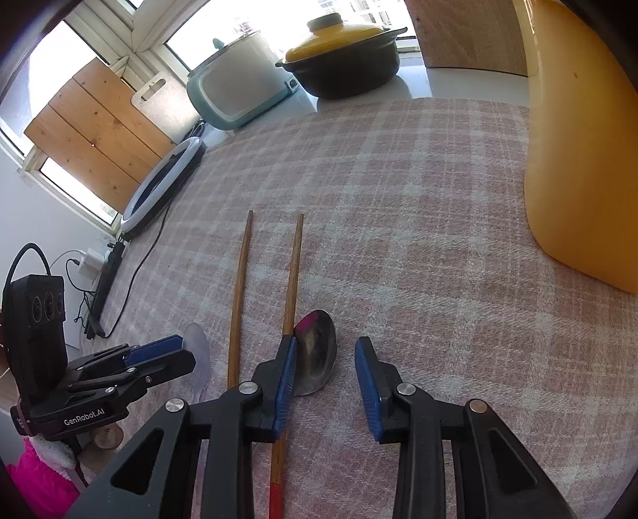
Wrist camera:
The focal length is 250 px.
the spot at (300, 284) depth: 16 cm.
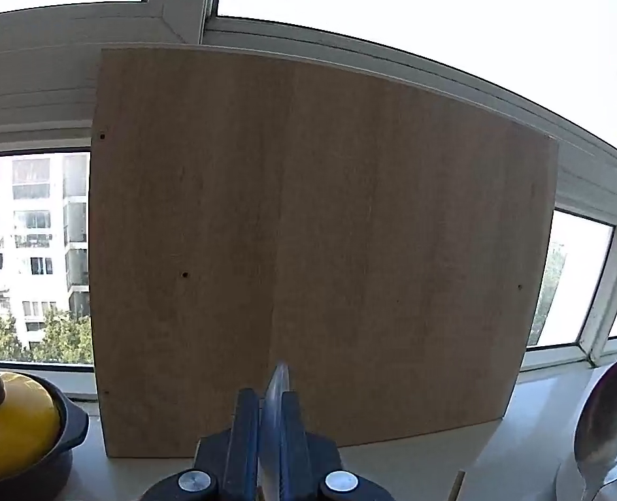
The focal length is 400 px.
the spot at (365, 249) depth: 40 cm.
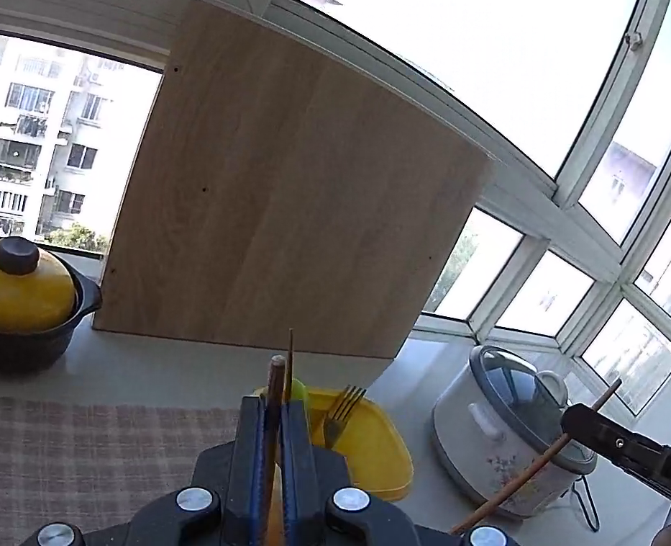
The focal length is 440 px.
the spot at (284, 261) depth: 60 cm.
